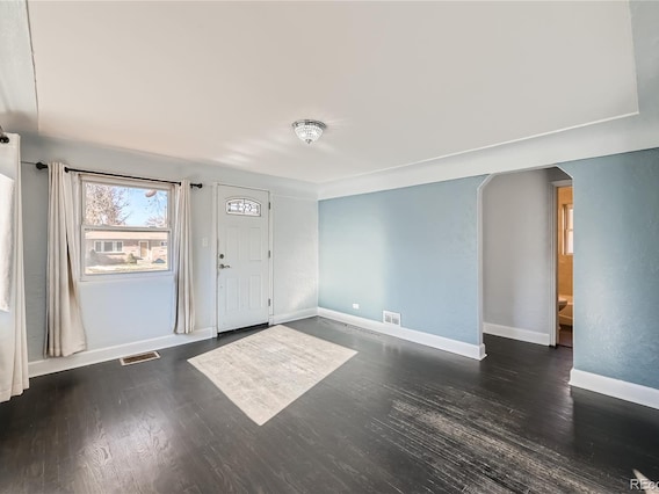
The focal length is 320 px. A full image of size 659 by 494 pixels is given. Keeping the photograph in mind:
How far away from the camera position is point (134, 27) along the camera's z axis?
1538 millimetres

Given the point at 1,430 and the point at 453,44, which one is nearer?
the point at 453,44

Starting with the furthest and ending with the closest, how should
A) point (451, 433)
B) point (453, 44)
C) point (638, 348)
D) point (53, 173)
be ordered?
point (53, 173), point (638, 348), point (451, 433), point (453, 44)

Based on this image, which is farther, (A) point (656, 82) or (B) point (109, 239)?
(B) point (109, 239)

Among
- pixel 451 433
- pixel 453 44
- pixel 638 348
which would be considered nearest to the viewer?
pixel 453 44

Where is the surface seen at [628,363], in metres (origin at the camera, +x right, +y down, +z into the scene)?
(2.56, 1.00, 2.71)

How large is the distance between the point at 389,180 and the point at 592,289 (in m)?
2.66

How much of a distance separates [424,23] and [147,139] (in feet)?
9.31

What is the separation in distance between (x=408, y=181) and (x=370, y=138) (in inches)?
57.7

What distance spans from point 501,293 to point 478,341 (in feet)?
4.10

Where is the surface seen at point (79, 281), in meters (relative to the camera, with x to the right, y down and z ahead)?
(-2.63, 0.36, 3.43)

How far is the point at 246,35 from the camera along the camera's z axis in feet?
5.20

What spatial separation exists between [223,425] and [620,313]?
3409 millimetres

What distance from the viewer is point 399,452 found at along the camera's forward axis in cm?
206

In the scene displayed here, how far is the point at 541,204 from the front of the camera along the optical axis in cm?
420

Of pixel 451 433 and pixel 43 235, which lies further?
pixel 43 235

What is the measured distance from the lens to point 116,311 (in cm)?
370

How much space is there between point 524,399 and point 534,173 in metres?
2.98

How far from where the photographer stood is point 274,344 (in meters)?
4.14

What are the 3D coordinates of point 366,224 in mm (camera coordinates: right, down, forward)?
(574, -352, 4968)

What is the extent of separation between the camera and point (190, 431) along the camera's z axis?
2.29 m

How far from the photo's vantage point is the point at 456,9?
138 centimetres

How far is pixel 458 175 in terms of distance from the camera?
3854 millimetres
